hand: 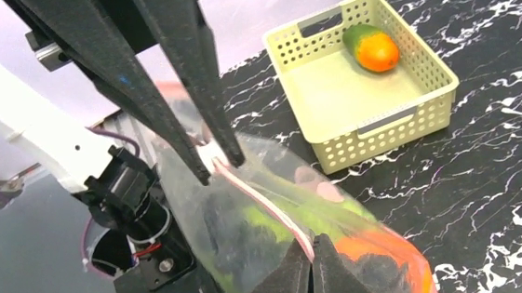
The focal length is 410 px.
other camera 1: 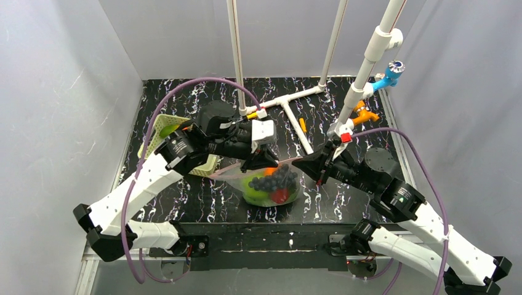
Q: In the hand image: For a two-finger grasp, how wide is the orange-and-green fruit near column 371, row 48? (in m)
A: A gripper closing on the orange-and-green fruit near column 371, row 48 needs an opening of about 0.065m.
